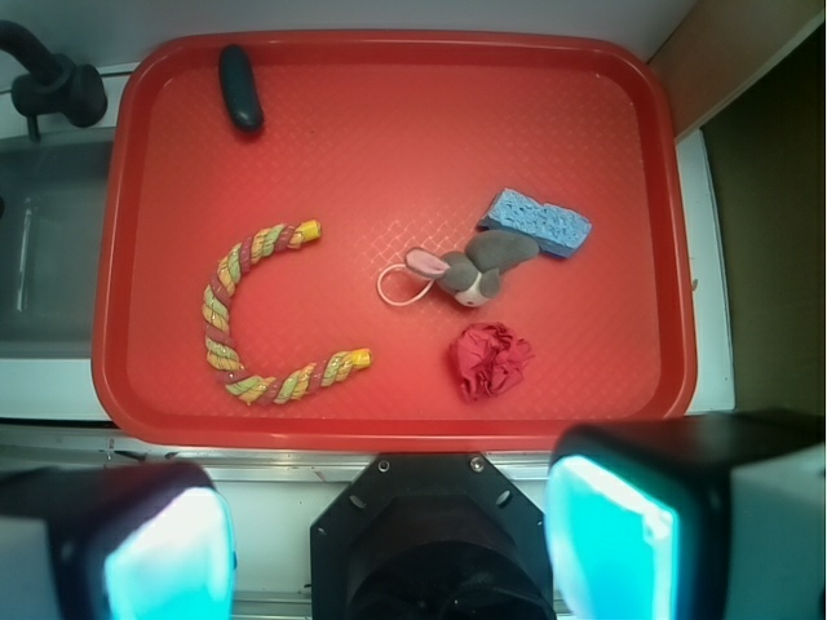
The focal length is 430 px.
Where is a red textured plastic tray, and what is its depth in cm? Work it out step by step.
Position in the image: (389, 116)
Endpoints: (104, 240), (684, 240)
Span in the image = 684 − 104 = 580 px
Actual span ≈ 41.7 cm
Depth = focal length × actual span ÷ span in the image = 430 × 41.7 ÷ 580 = 30.9 cm
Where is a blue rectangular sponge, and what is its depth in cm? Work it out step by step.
Position in the image: (536, 222)
Endpoints: (489, 208), (584, 241)
Span in the image = √((584 − 489)² + (241 − 208)²) = 101 px
Actual span ≈ 7.0 cm
Depth = focal length × actual span ÷ span in the image = 430 × 7.0 ÷ 101 = 29.8 cm
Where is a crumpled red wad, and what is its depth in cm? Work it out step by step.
Position in the image: (490, 359)
Endpoints: (456, 365), (530, 351)
Span in the image = √((530 − 456)² + (365 − 351)²) = 75 px
Actual span ≈ 4.7 cm
Depth = focal length × actual span ÷ span in the image = 430 × 4.7 ÷ 75 = 26.9 cm
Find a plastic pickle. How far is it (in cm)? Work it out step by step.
Position in the image: (242, 88)
Endpoints: (222, 93), (255, 85)
Span in the image = √((255 − 222)² + (93 − 85)²) = 34 px
Actual span ≈ 2.5 cm
Depth = focal length × actual span ÷ span in the image = 430 × 2.5 ÷ 34 = 31.6 cm
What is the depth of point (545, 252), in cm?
31.0
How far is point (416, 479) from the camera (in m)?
0.27
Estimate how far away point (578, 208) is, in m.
0.32
